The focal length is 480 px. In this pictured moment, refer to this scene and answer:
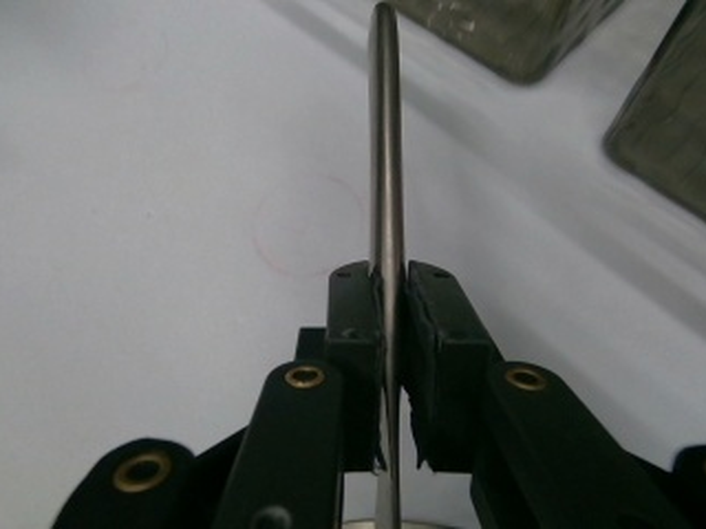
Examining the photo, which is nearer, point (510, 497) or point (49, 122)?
point (510, 497)

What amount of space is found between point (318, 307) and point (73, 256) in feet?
0.307

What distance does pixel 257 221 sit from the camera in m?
0.168

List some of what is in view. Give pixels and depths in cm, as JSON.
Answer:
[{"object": "slim metal knife", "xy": [382, 133], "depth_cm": 10.0}]

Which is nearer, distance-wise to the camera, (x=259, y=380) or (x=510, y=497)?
(x=510, y=497)

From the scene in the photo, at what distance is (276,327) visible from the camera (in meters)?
0.154

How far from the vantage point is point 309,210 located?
6.60 inches

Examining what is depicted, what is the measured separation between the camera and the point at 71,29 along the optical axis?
0.703 ft

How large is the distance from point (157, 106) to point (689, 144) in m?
0.185

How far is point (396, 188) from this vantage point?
0.096 meters

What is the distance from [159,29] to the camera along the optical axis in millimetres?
208

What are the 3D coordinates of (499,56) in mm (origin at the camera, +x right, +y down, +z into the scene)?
(52, -74, 171)

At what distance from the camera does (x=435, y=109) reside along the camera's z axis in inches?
6.98

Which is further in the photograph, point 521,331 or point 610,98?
point 610,98

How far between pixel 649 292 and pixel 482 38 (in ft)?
0.334

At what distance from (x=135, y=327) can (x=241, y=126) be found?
84mm

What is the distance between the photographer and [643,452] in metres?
0.131

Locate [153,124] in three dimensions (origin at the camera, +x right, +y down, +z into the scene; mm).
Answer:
(-80, -56, 189)
